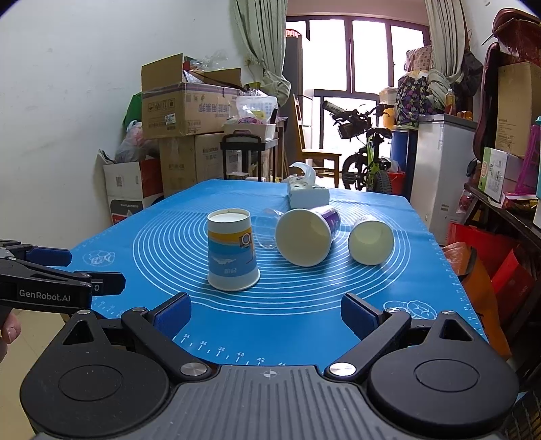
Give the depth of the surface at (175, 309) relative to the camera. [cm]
About 11 centimetres from the camera.
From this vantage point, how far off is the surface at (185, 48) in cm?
About 147 centimetres.
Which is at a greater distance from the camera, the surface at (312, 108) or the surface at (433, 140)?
It's the surface at (312, 108).
